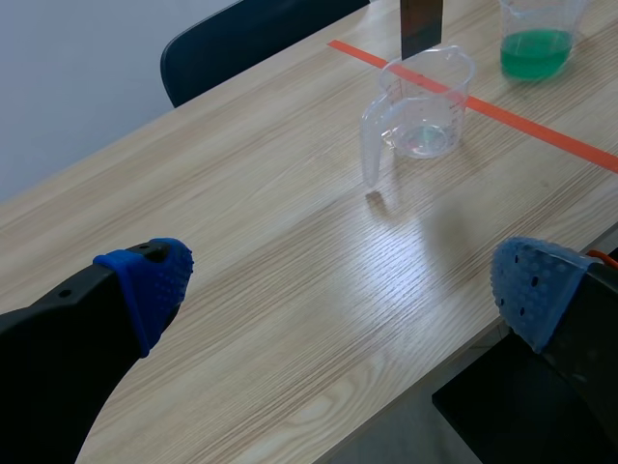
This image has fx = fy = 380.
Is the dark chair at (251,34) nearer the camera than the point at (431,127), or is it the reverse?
the point at (431,127)
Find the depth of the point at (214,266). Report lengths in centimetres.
39.5 cm
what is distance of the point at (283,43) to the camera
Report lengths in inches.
28.2 in
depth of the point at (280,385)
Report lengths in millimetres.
297 mm
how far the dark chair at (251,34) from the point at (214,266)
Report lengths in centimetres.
50.8 cm
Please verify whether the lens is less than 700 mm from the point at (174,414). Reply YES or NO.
YES
